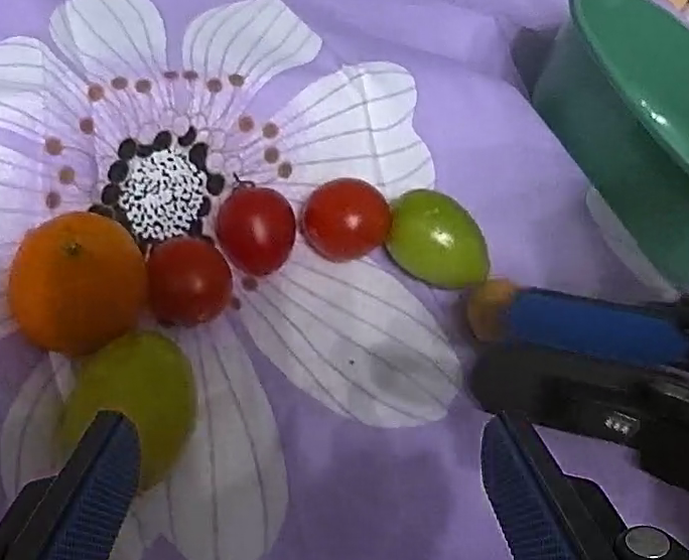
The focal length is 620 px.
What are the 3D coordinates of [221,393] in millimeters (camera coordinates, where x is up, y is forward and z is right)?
(-36, 189, -38)

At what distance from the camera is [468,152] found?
27.3 centimetres

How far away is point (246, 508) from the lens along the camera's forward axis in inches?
6.69

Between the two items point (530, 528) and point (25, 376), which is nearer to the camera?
point (530, 528)

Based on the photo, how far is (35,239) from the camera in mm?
159

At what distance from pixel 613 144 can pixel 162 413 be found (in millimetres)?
228

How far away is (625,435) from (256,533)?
0.340 ft

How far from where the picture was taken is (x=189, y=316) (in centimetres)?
18.8

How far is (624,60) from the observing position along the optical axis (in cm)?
37.8

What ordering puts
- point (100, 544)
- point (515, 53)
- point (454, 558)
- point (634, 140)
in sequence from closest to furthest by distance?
1. point (100, 544)
2. point (454, 558)
3. point (634, 140)
4. point (515, 53)

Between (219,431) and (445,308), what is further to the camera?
(445,308)

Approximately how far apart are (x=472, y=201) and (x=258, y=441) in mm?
143

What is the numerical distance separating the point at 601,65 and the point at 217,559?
251 mm

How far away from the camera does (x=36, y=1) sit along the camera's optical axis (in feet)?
0.740

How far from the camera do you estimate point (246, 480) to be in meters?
0.175

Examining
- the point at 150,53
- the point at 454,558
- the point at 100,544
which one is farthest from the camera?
the point at 150,53

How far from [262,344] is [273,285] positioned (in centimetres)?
2.5

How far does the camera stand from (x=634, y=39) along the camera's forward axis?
367 mm

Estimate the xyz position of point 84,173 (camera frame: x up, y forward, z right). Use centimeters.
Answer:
(3.6, 19.5, -8.8)

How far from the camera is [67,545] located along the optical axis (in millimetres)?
77

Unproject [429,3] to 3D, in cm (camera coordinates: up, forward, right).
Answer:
(17.8, 37.0, 5.6)

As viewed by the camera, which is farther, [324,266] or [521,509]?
[324,266]

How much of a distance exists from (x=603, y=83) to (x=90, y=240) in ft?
0.755
